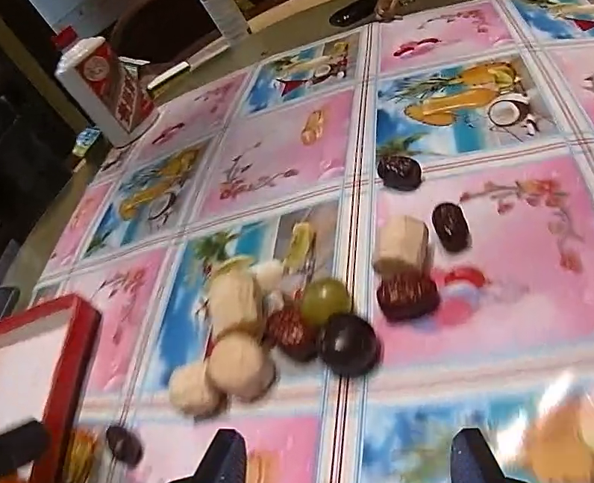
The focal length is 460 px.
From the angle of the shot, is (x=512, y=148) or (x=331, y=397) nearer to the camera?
(x=331, y=397)

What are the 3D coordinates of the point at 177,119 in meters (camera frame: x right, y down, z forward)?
(-0.148, -0.154, 0.545)

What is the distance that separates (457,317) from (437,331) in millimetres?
12

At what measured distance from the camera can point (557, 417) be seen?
0.500ft

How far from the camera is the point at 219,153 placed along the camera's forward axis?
423mm

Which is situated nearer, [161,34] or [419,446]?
[419,446]

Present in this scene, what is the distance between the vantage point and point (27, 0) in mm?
1395

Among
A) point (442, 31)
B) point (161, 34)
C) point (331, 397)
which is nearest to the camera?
point (331, 397)

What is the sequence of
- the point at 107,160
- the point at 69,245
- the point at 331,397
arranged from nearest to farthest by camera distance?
the point at 331,397 < the point at 69,245 < the point at 107,160

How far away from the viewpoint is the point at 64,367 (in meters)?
0.287

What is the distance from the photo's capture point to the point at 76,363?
0.299 meters

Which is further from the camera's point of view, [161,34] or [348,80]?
[161,34]

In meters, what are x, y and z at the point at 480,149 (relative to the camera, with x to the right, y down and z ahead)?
(0.115, -0.062, 0.275)

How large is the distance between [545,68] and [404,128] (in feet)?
0.422

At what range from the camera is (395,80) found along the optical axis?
376 mm

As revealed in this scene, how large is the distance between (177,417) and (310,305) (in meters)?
0.103

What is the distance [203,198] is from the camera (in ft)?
1.253

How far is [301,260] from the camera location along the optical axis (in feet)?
0.908

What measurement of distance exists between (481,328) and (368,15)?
450 millimetres

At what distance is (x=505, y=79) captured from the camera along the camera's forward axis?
31.5cm

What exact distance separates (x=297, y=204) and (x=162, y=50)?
167.0 cm

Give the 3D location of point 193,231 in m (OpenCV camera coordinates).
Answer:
(-0.081, -0.010, 0.355)
